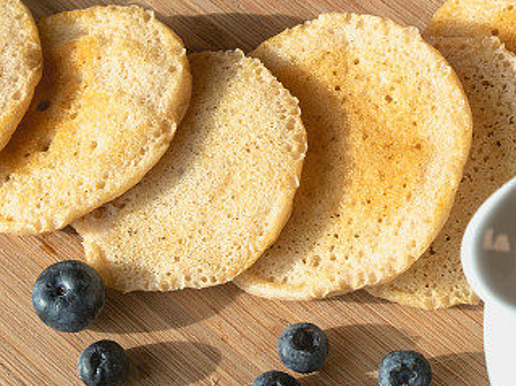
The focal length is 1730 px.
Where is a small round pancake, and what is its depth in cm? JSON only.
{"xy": [364, 154], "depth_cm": 37.1}
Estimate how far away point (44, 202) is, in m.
0.369
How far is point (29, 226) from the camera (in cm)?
36.8
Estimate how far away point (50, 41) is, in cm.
38.4
